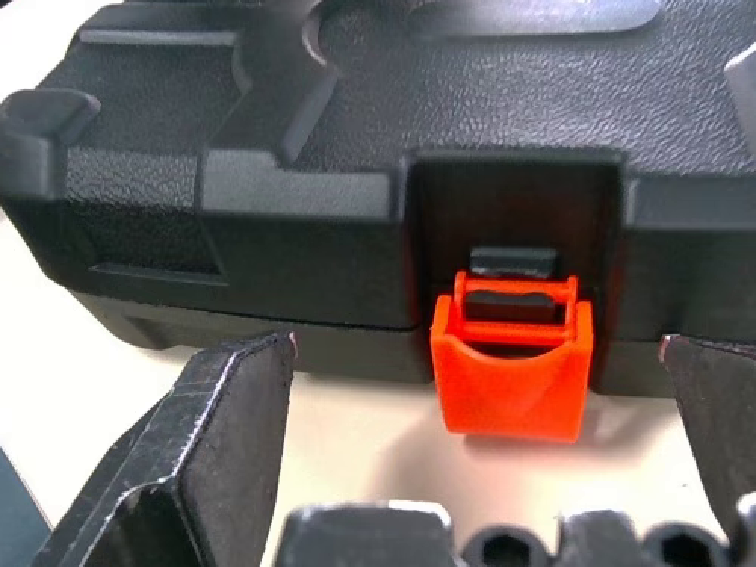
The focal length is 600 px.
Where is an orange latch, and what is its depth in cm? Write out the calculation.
Pixel: (529, 396)
Edge pixels: (433, 353), (590, 360)
Span in pixels = √((590 - 433)² + (360 - 353)²) = 157 px
Actual span ≈ 2.9 cm
Distance from the camera = focal length × actual span / span in pixels = 600 × 2.9 / 157 = 11.1 cm
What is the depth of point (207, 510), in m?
0.064
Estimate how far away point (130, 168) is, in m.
0.113
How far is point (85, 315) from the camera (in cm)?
17.0
